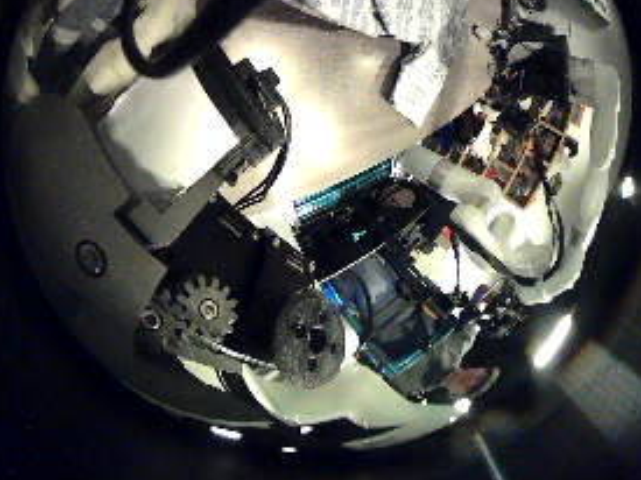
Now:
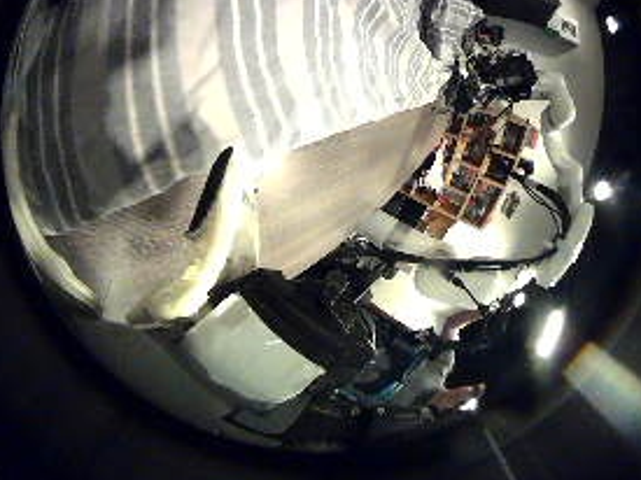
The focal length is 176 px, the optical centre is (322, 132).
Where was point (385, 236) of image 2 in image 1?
[430, 168]
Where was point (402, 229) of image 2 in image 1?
[444, 163]
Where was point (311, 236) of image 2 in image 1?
[362, 129]
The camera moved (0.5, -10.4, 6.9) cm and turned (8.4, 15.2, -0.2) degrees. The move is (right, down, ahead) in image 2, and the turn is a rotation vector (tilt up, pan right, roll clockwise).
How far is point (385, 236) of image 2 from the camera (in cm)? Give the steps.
In image 1: (430, 168)
Lens distortion: too large to triangulate
Estimated depth ≈ 40.3 cm
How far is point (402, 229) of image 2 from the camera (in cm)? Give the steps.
In image 1: (444, 163)
Lens distortion: too large to triangulate
Estimated depth ≈ 40.2 cm
